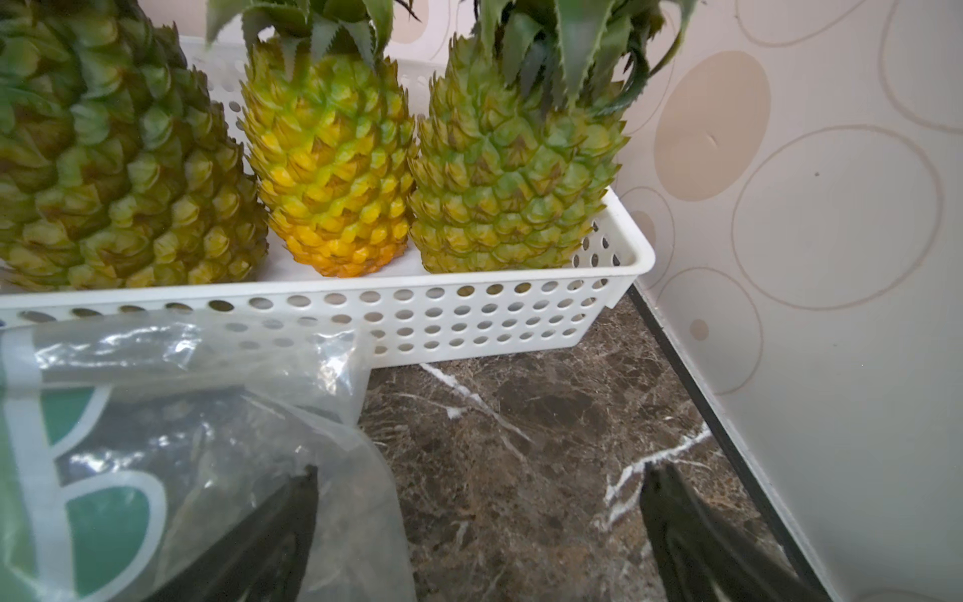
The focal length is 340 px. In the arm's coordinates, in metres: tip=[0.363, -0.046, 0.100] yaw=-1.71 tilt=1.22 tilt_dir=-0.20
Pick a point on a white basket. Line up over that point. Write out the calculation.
White basket: pixel (433, 316)
Spot straight below the gripper: (451, 548)
Offset right in the picture ≈ -0.020 m
Offset up in the picture ≈ 0.080 m
Picture right, in the arm's axes = (cos(yaw), sin(yaw)) = (cos(-1.71), sin(-1.71)) = (-0.139, -0.990)
Picture up, in the arm's axes = (-sin(yaw), cos(yaw)) = (0.990, -0.139)
Move = offset right × picture right + offset up × picture up = -0.020 × (-0.139, -0.990) + 0.080 × (0.990, -0.139) = (0.082, 0.009) m
Goal = tip + move = (0.363, -0.046) + (0.082, 0.009) = (0.445, -0.037) m
Distance to move = √(0.082² + 0.009²) = 0.082 m
Lined up to begin with (within 0.02 m)? 0.082 ≥ 0.02, so no
